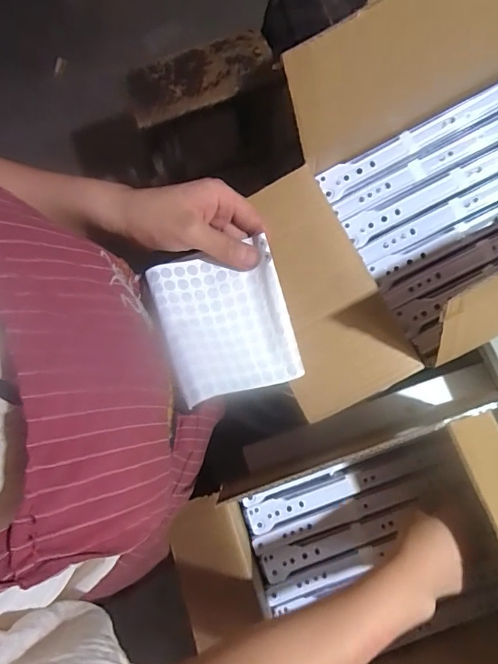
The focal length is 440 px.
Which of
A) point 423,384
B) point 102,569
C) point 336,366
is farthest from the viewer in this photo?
point 423,384

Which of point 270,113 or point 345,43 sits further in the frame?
point 270,113

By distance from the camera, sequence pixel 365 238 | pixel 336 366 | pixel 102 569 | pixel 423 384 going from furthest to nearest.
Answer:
pixel 423 384
pixel 365 238
pixel 336 366
pixel 102 569

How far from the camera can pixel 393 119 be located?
47.4 cm

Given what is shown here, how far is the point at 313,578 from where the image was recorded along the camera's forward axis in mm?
532

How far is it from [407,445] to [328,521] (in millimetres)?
137

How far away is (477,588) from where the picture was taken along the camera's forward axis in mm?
524

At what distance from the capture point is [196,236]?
1.164ft

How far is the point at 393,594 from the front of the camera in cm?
39.7

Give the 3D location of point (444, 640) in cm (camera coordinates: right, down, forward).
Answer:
(22.3, 35.2, 50.4)

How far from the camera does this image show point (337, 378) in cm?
43.8

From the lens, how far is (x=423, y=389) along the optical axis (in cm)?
63.8

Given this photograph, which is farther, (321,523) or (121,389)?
(321,523)

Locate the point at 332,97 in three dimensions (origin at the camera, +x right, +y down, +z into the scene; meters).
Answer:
(0.078, -0.218, 0.411)

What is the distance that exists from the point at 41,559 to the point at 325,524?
41.9cm

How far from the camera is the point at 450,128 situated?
486 mm

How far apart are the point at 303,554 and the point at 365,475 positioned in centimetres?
12.3

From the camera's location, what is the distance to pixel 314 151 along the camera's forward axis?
45.8cm

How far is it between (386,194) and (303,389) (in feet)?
0.784

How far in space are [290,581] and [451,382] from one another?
1.148 ft

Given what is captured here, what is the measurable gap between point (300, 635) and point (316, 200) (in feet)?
1.289

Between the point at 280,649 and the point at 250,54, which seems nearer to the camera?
the point at 280,649

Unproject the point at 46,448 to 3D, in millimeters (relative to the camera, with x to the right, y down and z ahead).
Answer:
(-96, 55, 210)
